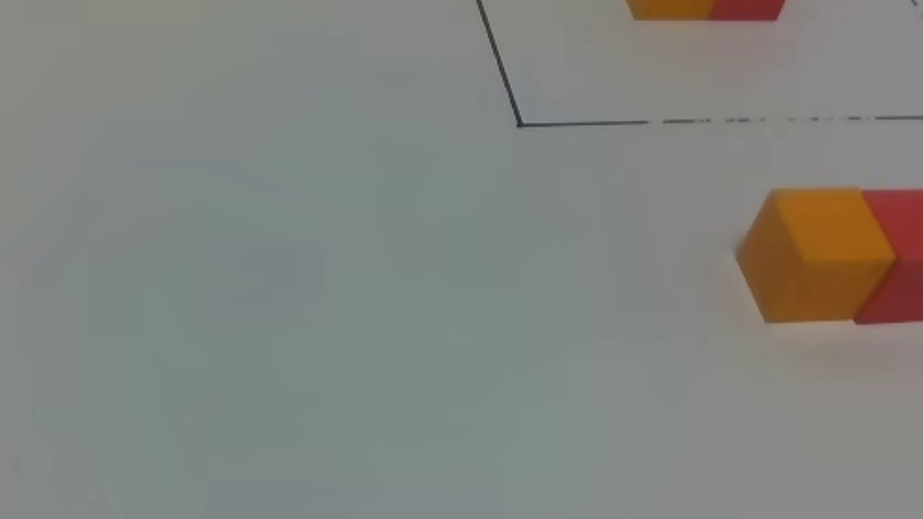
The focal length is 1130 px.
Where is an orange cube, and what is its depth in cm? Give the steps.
Position in the image: (815, 254)
Edges: (738, 258), (893, 251)
Apparent size = √((893 - 738)² + (258 - 251)²) = 155 px
Actual size ≈ 5.0 cm
Distance from the camera = focal length × actual size / apparent size = 1130 × 5.0 / 155 = 36.5 cm
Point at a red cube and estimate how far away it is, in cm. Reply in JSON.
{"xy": [897, 247], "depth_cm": 37.1}
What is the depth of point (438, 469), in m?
0.34
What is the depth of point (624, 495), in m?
0.34
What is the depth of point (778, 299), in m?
0.38
